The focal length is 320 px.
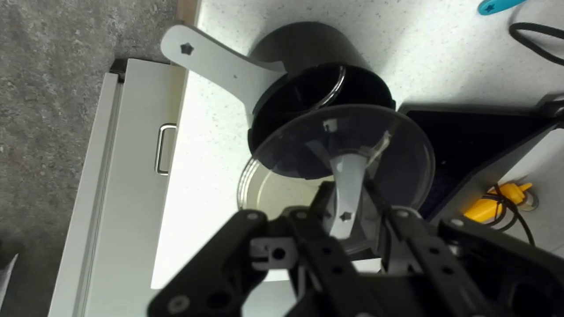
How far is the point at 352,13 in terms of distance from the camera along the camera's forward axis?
0.274 meters

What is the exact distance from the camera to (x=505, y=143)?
15.08 inches

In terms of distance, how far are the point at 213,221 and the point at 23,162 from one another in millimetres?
1212

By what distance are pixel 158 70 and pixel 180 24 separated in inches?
37.89

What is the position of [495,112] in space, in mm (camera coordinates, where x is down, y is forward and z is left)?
(-58, 407, -268)

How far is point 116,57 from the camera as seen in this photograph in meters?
1.047

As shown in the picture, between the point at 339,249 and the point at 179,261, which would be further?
the point at 179,261

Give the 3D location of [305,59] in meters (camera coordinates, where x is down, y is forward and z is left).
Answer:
(-0.066, 0.214, -0.015)

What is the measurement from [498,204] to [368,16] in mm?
434

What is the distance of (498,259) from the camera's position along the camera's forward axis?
0.103 metres

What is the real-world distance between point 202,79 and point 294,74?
4.18 inches

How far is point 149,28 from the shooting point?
1017mm

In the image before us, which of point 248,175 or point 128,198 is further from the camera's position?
point 128,198

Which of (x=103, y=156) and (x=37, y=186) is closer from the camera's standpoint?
(x=103, y=156)

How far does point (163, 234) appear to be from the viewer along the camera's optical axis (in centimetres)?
43.8

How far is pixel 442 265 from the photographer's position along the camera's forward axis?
0.091 meters

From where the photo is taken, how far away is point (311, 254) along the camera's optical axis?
0.097 m

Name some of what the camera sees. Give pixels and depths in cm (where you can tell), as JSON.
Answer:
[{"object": "pot", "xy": [310, 53], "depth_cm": 21.8}, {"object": "clear lid", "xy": [401, 171]}]
